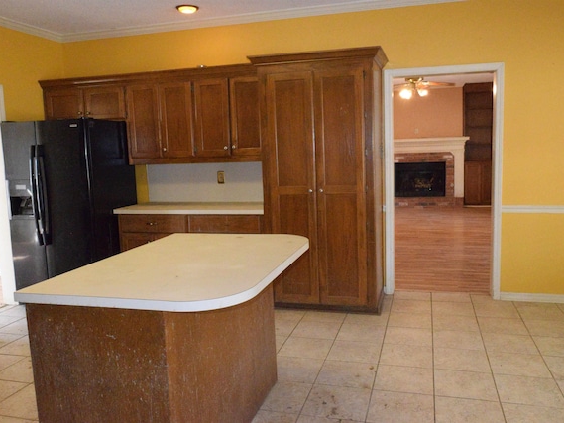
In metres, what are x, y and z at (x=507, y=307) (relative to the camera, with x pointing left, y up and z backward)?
(-1.86, -0.79, -3.90)

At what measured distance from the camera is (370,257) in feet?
12.3

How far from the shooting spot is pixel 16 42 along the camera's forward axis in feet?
14.8

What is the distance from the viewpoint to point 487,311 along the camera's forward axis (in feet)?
12.6

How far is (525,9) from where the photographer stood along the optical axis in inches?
150

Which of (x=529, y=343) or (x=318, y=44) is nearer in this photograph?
(x=529, y=343)

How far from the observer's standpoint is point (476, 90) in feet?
33.3

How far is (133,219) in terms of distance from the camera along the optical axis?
4474mm

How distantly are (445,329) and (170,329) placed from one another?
2.41m

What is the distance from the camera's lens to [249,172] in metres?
4.66

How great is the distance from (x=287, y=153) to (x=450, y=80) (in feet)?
22.9

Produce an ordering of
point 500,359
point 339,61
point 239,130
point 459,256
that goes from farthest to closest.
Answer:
point 459,256, point 239,130, point 339,61, point 500,359

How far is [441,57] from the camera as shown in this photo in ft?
13.2

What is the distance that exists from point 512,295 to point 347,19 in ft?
9.18

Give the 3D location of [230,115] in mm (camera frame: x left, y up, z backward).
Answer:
(456, 852, -4261)

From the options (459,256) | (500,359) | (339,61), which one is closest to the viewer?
(500,359)

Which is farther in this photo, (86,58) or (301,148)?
(86,58)

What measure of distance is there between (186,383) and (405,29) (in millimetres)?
3440

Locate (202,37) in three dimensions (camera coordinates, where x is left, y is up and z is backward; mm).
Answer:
(759, 1673, -4617)

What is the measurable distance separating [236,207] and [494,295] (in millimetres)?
2391

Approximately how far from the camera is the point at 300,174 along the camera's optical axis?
12.5 feet

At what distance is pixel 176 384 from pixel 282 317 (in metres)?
2.12

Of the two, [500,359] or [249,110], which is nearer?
[500,359]
